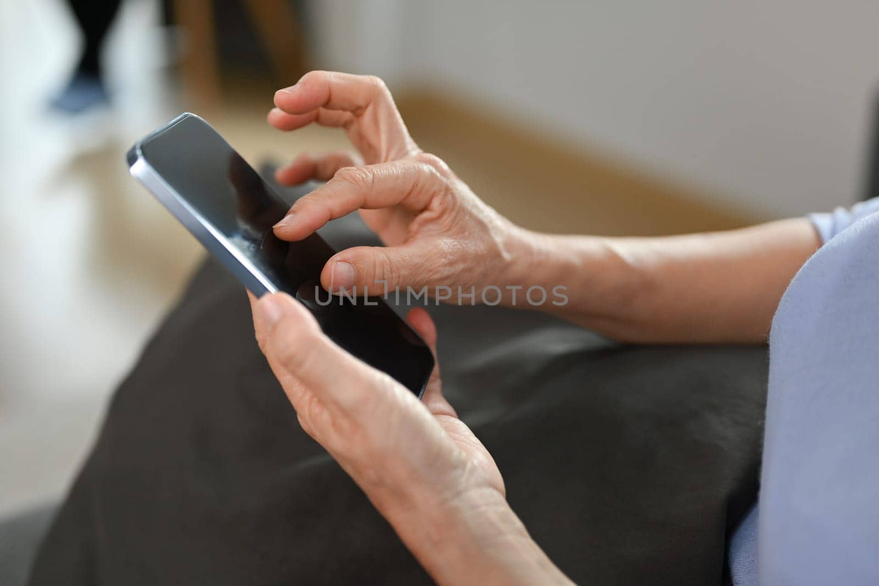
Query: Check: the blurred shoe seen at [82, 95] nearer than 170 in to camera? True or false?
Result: True.
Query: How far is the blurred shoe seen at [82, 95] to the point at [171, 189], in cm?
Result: It comes to 219.3 cm.
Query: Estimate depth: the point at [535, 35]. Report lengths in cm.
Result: It's roughly 287.9 cm from the lens.
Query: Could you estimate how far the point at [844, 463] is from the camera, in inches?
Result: It's roughly 33.0 in from the lens.
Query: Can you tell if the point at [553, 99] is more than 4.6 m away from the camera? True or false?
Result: False.
